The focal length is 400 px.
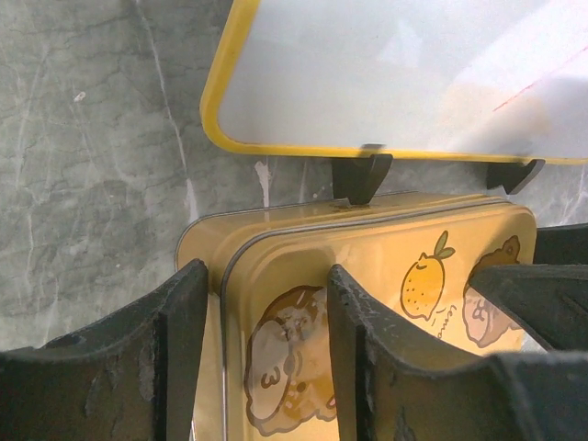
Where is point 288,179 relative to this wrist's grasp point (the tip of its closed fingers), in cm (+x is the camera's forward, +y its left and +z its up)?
(6.6, -0.6, 4.0)

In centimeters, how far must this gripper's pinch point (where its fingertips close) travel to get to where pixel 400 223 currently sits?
5.9

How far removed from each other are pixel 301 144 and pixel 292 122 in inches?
0.69

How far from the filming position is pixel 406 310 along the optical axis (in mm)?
177

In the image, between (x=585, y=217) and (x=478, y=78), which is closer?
(x=478, y=78)

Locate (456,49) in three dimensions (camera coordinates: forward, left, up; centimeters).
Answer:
(16.0, -6.5, 6.9)

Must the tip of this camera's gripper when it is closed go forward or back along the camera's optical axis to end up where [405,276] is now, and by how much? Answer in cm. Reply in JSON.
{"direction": "forward", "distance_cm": 2.3}

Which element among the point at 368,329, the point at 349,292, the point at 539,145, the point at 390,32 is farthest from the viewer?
the point at 539,145

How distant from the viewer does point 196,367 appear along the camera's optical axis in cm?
12.1

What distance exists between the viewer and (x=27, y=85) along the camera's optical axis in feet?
0.49

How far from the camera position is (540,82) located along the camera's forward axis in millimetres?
202

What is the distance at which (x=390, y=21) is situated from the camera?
0.447ft

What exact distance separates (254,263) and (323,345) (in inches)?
1.83

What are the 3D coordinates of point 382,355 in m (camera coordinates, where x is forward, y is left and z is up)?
(0.068, -0.015, -0.023)

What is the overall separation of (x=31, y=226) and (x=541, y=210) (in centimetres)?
38.1

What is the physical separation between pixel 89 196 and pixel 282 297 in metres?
0.09

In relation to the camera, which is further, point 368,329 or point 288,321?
point 288,321

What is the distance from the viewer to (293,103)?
0.514 ft

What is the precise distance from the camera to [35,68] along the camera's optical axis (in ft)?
0.49

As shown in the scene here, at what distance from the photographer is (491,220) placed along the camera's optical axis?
0.646ft

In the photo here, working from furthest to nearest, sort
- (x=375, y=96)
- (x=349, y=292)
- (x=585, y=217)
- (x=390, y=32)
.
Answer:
(x=585, y=217) → (x=375, y=96) → (x=390, y=32) → (x=349, y=292)

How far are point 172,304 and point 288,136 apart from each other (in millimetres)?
98

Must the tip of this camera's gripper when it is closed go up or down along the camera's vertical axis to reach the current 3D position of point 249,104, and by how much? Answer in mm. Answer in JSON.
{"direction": "up", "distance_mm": 62}

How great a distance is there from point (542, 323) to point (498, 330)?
4.1 centimetres

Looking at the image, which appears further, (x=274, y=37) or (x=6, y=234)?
(x=6, y=234)

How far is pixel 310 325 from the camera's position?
0.15m

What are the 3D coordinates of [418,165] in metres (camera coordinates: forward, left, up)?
(0.266, -0.083, 0.036)
